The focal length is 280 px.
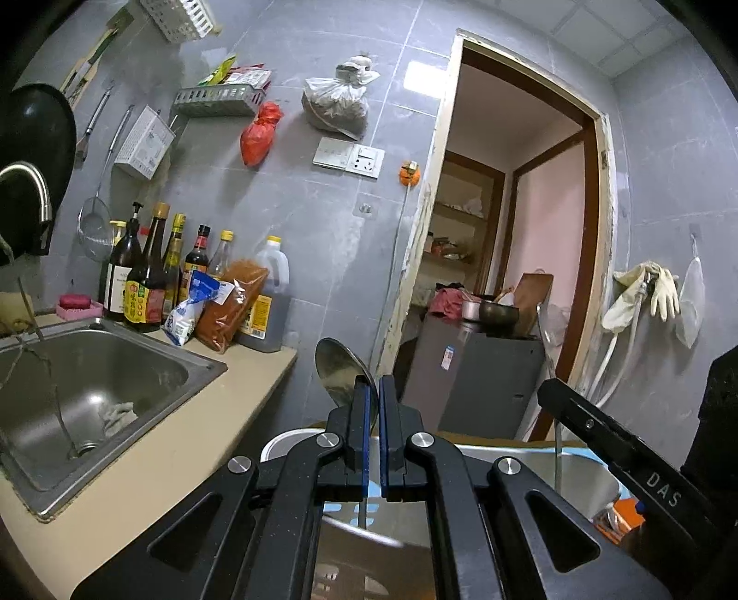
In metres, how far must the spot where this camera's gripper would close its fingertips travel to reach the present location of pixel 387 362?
0.611

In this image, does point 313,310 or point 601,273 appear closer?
point 313,310

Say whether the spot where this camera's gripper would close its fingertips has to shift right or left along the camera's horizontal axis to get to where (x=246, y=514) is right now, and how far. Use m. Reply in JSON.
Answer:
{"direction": "left", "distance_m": 0.031}

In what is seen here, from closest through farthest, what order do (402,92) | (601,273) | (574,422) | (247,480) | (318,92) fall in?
(247,480)
(574,422)
(318,92)
(402,92)
(601,273)

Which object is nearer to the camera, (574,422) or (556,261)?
(574,422)

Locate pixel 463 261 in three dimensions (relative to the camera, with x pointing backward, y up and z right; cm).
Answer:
(-205.1, 38.2, 70.4)

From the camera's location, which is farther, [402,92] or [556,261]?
[556,261]

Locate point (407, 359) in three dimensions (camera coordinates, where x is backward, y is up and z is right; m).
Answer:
(-1.689, -0.287, 0.220)

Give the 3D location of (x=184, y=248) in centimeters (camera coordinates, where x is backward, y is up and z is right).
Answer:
(-63.6, 17.2, -50.6)

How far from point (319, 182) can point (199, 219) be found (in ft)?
1.119

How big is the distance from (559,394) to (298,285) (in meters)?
0.629

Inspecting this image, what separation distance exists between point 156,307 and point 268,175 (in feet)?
1.405

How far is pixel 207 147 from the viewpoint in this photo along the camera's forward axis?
24.12 inches

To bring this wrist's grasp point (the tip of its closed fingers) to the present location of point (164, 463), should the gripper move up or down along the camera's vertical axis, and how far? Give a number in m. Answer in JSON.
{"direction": "down", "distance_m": 0.104}

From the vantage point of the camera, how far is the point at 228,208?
25.21 inches

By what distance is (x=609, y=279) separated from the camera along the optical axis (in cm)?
75.6

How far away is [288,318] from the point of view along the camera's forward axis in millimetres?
684

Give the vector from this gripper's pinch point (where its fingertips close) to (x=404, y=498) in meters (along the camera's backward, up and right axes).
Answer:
(0.066, -0.016, 0.009)

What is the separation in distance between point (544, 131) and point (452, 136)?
0.744m

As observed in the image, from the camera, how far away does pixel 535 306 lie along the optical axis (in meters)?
1.300

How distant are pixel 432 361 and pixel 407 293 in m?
0.725

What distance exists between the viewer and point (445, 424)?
1.141 m

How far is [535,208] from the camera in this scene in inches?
59.59

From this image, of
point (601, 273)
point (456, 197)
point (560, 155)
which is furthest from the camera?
point (456, 197)

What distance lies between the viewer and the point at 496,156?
1.887m

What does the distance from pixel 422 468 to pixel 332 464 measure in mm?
26

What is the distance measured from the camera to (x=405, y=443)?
0.080m
